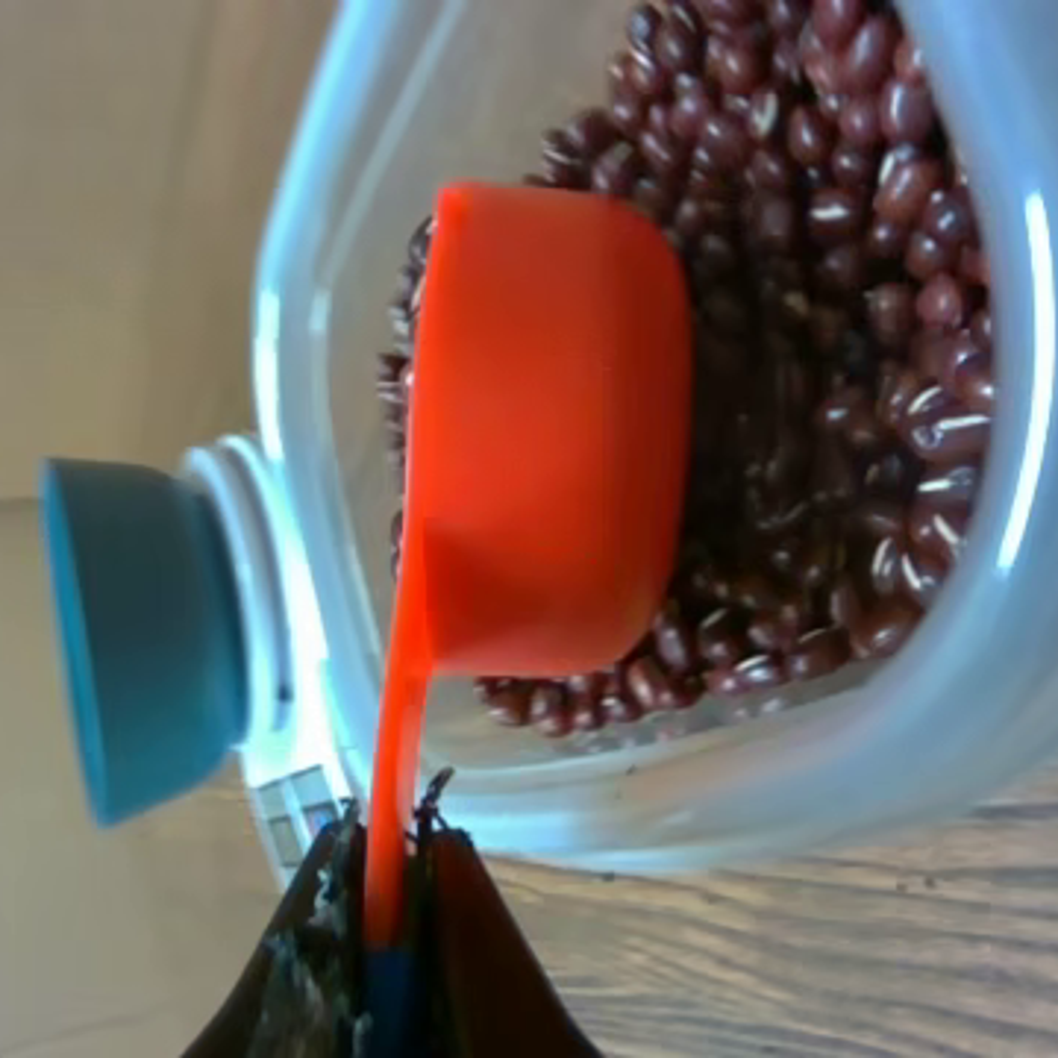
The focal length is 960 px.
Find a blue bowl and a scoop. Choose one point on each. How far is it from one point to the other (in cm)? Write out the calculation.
Blue bowl: pixel (127, 524), depth ≈ 37.5 cm
Scoop: pixel (553, 362), depth ≈ 9.9 cm
Difference across the image ≈ 12.9 cm
Depth difference = 37.5 - 9.9 = 27.6 cm
Distance = √(difference across the image² + depth difference²) = √(12.9² + 27.6²) = 30.5 cm
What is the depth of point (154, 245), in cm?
67.6
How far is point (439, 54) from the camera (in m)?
0.136
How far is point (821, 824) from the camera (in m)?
0.080
